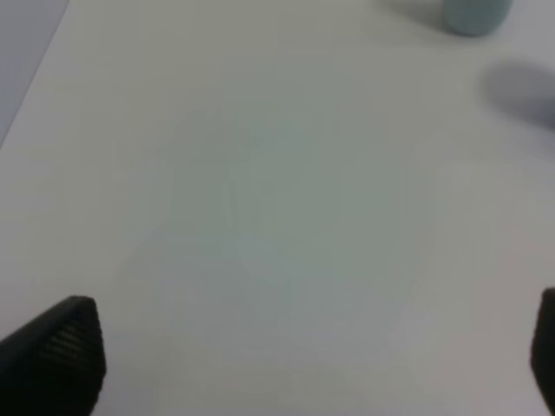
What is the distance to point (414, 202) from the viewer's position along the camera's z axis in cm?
39.4

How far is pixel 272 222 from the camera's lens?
39.0 centimetres

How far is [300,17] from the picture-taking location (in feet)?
1.825

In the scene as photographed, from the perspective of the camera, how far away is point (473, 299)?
34.2 cm

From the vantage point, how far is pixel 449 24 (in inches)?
20.15

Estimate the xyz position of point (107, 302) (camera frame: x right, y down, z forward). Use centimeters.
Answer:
(-11.4, 6.5, 35.6)

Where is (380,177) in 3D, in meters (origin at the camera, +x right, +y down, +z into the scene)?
(0.081, -0.022, 0.412)

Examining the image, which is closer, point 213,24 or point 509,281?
point 509,281

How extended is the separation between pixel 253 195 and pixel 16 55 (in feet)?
0.908

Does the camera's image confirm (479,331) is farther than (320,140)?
No

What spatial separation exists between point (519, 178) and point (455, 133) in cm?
6.3

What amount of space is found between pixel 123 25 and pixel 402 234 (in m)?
0.381

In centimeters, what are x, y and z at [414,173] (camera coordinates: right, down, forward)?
(10.8, -2.4, 41.2)

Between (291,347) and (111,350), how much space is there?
0.114 metres

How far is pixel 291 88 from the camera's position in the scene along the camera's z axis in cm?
48.5

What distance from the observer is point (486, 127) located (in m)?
0.439

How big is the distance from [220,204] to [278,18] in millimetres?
253

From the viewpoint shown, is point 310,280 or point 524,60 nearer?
point 310,280

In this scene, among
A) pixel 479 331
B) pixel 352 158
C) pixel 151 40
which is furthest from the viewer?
pixel 151 40

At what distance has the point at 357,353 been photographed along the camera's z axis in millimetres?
324

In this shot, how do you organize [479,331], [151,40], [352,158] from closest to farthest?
[479,331], [352,158], [151,40]

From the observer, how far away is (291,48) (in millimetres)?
523

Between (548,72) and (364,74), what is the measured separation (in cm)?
16.3
